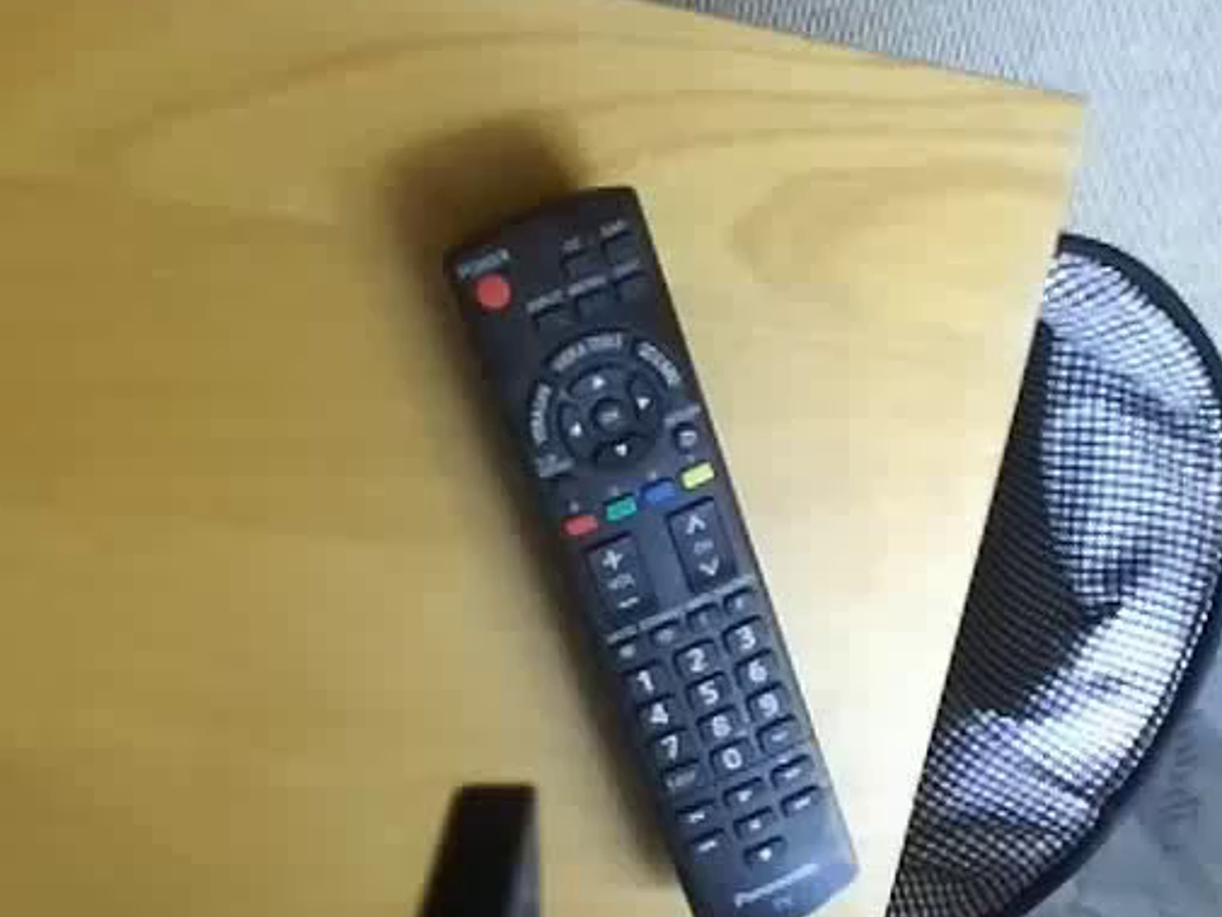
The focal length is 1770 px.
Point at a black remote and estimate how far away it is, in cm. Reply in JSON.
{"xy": [565, 303], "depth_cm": 42.0}
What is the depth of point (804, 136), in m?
0.451
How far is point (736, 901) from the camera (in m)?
0.490
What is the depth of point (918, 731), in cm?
52.0
